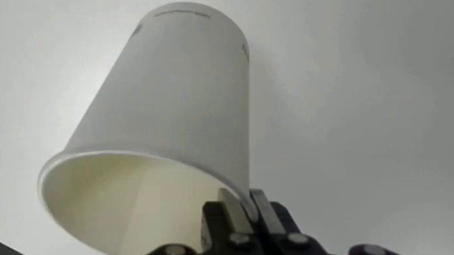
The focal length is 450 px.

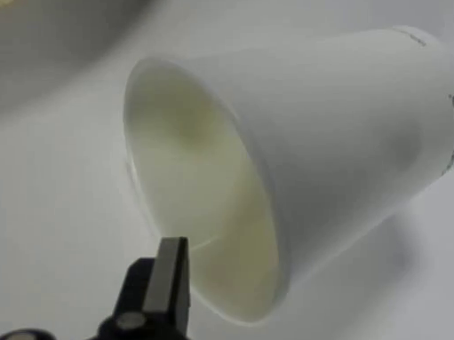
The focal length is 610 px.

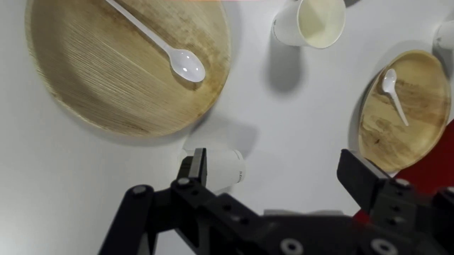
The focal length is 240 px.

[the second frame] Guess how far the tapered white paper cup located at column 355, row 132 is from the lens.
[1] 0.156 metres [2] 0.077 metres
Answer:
1
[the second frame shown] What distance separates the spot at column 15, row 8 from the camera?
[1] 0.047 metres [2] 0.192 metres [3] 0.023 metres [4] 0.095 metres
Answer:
2
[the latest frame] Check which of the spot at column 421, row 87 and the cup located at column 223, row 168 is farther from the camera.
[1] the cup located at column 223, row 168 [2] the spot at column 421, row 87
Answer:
2
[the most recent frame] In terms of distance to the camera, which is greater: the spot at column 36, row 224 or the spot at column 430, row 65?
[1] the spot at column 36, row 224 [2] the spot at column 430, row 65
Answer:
2
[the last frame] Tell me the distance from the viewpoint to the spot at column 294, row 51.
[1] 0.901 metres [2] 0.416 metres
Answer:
2
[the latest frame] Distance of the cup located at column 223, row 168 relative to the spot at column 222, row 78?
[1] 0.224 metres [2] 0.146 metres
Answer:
2
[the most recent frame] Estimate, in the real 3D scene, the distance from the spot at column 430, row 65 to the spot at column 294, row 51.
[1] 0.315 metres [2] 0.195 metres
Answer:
1
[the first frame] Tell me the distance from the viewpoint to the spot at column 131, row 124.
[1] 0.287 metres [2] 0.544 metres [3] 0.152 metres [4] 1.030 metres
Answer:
3
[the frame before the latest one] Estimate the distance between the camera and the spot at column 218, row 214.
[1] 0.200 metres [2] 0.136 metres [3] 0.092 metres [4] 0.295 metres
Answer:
1
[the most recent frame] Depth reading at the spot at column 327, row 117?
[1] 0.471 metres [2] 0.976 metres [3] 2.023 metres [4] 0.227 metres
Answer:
1
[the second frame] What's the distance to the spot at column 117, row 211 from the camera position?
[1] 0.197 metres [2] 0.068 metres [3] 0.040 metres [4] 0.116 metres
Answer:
1
